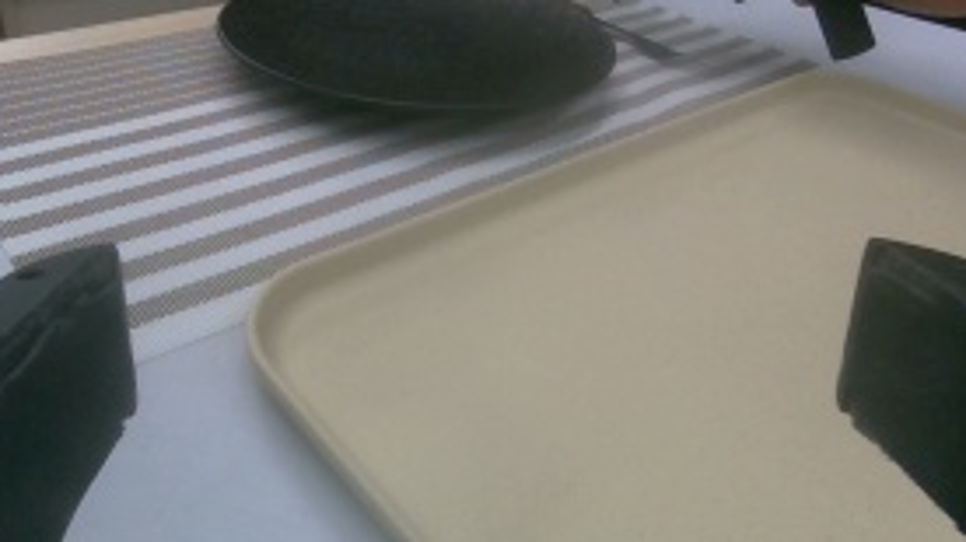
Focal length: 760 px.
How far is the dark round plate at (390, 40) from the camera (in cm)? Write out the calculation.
True span ≈ 20.2 cm
Edges: (218, 25), (613, 53)
Apparent span = √((613 − 218)² + (53 − 25)²) = 396 px
Depth = focal length × true span ÷ apparent span = 760 × 20.2 ÷ 396 = 38.8 cm
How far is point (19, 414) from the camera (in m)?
0.070
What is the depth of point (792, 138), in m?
0.364
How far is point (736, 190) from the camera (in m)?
0.317
